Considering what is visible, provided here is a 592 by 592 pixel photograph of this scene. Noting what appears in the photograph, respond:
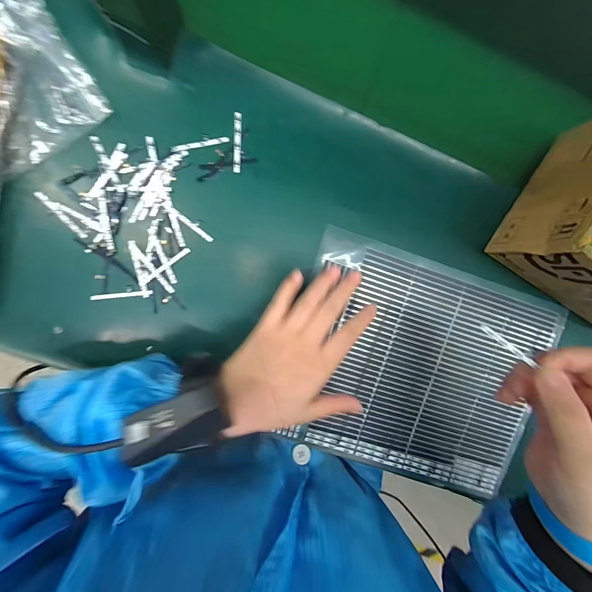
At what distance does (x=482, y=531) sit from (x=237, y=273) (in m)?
0.330

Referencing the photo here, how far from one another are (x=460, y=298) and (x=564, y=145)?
0.602ft

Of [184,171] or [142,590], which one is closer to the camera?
[142,590]

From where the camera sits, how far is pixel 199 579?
171mm

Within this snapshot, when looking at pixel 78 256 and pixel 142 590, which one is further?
pixel 78 256

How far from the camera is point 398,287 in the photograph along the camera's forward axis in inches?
12.12

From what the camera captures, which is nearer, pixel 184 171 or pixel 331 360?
pixel 331 360

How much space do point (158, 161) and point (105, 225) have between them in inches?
3.33

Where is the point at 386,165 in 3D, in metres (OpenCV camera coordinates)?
(0.095, -0.138, 0.290)

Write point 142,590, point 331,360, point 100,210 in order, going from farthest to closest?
point 100,210 > point 331,360 > point 142,590

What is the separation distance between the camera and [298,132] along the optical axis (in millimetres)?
287

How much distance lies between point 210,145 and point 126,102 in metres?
0.085

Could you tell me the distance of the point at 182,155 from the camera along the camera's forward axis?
0.904 feet

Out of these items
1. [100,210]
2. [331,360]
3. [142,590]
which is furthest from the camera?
[100,210]

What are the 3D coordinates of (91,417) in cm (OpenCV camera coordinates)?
(-14.7, 8.7, 19.3)

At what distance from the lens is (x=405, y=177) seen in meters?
0.294

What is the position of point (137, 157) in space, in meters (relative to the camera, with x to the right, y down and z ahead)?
(-0.160, -0.139, 0.273)

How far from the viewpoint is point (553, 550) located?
192 mm

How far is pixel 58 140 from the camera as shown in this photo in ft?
0.871

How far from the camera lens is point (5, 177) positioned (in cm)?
25.9

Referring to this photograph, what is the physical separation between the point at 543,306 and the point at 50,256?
0.550 m

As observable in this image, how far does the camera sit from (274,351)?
0.231 meters

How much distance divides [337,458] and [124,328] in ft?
0.903
